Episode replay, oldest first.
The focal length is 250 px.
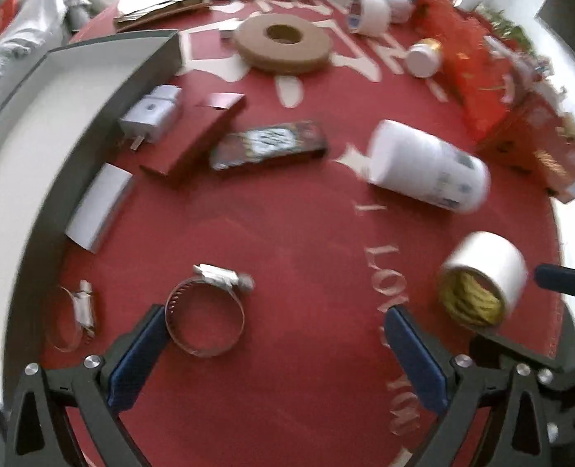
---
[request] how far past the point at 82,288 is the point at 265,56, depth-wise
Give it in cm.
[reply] Close to 6 cm.
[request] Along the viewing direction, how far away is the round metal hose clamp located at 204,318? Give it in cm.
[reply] It's 13 cm away.
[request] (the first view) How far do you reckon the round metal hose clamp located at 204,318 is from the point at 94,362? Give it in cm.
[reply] My estimate is 7 cm.
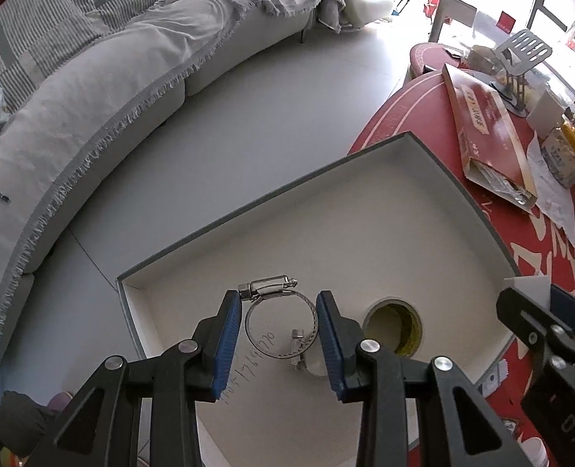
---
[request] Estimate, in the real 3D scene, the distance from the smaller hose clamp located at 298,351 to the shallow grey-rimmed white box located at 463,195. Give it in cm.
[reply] I get 19 cm.
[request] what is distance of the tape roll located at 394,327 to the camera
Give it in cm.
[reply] I'd say 16 cm.
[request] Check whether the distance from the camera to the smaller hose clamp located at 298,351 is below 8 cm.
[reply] No
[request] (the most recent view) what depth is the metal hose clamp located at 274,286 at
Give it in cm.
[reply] Around 13 cm.
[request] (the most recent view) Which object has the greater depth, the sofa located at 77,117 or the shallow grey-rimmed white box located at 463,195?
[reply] I think the sofa.
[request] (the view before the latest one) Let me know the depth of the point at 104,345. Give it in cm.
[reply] About 11 cm.
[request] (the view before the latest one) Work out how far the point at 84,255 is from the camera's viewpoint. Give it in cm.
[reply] It's 12 cm away.
